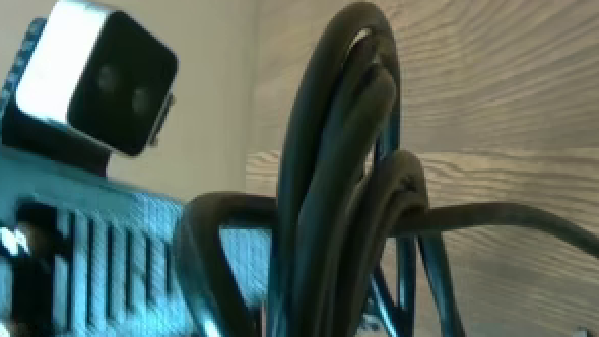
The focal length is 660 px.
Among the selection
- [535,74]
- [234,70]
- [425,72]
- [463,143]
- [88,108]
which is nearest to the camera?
[88,108]

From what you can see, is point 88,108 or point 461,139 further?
point 461,139

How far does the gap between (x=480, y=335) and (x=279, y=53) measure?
1.714ft

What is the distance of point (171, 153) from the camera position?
0.918 metres

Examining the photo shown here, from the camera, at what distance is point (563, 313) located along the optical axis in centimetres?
35.9

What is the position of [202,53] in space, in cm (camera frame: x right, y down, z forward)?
(-13.2, -15.6, 93.8)

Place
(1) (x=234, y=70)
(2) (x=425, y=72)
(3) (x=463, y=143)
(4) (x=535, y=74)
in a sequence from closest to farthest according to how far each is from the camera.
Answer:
(4) (x=535, y=74) → (3) (x=463, y=143) → (2) (x=425, y=72) → (1) (x=234, y=70)

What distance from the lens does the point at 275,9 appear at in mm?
891

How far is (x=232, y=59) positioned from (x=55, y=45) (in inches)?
29.10

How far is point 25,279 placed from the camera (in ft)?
0.513

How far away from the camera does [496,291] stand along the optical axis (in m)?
0.413

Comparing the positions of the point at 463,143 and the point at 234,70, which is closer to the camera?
the point at 463,143

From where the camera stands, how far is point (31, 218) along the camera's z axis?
161 mm

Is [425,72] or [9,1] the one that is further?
[9,1]

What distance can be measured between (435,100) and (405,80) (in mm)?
54

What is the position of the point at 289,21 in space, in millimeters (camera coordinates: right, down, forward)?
(-10, -180, 835)

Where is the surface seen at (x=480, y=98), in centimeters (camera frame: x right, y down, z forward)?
(12.5, -4.8, 45.5)

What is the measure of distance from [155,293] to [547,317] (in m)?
0.287

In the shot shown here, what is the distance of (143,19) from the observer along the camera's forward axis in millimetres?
910

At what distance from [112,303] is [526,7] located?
35.3 centimetres

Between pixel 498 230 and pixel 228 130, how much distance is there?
0.581 metres

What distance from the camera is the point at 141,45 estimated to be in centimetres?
23.4

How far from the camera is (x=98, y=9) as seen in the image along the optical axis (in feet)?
0.730
